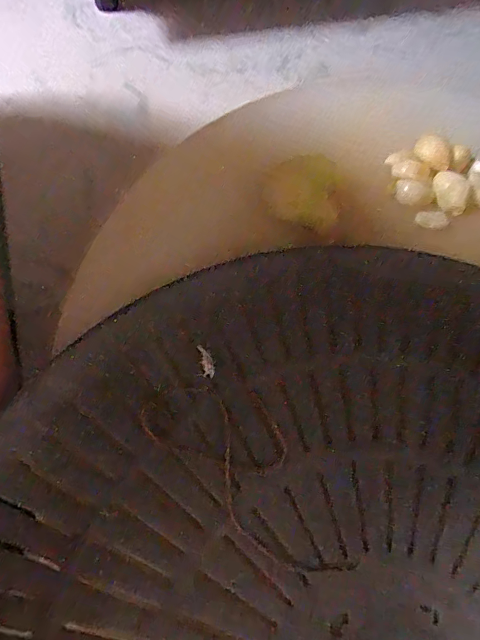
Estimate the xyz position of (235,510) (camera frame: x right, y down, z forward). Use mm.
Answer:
(-2, 94, 208)

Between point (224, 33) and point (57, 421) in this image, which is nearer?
point (57, 421)

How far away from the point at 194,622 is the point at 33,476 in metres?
0.102

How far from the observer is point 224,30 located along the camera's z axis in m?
0.407

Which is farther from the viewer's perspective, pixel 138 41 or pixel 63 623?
pixel 138 41

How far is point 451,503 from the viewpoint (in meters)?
0.216

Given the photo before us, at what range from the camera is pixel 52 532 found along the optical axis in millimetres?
201

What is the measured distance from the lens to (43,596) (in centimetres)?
19.2

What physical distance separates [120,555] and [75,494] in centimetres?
3.6

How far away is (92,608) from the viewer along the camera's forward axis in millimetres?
194

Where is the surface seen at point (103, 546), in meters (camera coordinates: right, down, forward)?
(-0.065, 0.108, 0.202)

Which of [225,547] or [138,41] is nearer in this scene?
[225,547]

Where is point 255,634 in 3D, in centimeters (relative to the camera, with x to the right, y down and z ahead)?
(0.7, 14.3, 19.3)

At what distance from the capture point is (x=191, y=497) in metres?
0.209

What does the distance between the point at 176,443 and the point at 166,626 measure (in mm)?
81

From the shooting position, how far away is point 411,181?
10.88 inches

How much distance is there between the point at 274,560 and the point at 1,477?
0.447 ft

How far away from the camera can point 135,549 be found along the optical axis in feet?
0.665

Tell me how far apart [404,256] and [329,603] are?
185 mm

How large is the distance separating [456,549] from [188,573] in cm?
13.1

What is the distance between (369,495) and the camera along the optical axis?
21.5 cm
